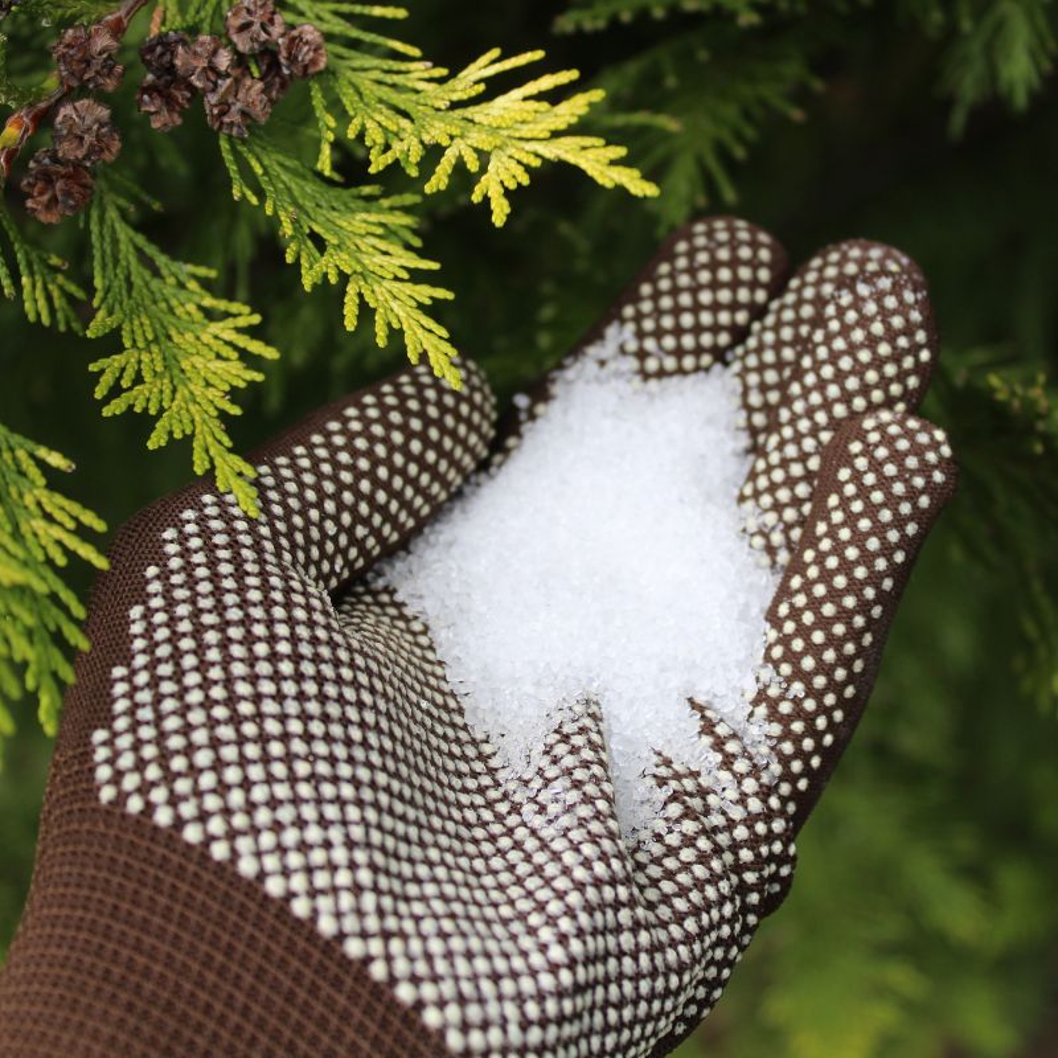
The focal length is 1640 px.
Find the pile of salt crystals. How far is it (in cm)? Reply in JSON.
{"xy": [602, 574], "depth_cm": 34.6}
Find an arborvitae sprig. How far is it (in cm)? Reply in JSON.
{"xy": [169, 344], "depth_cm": 29.2}
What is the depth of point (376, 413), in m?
0.332
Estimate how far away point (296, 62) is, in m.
0.292
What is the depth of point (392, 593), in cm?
33.9
